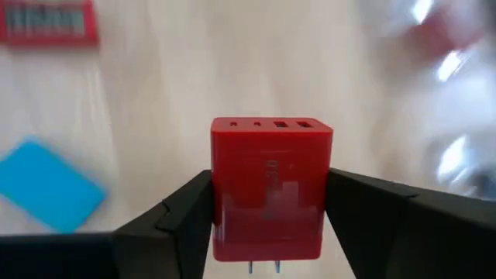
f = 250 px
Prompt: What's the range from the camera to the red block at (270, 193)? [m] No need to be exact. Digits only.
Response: 0.09

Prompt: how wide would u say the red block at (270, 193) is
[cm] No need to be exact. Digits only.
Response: 4

